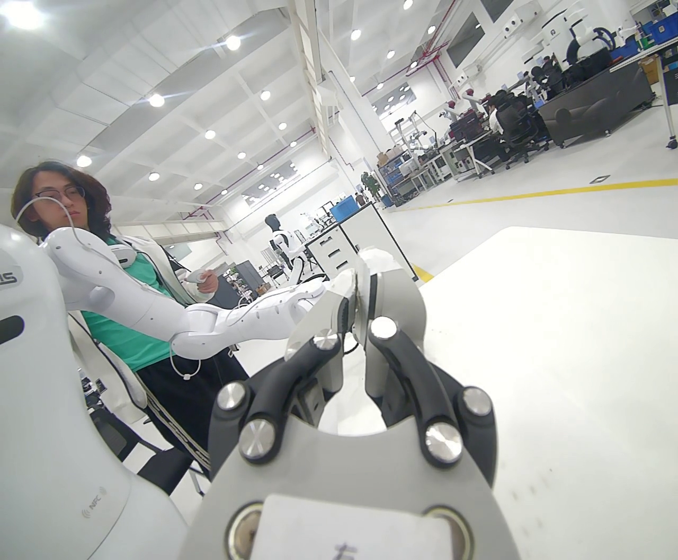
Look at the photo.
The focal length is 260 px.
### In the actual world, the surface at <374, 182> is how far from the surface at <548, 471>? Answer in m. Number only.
6.92

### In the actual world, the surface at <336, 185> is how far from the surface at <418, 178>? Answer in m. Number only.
2.23

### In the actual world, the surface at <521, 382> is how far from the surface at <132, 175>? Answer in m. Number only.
5.94

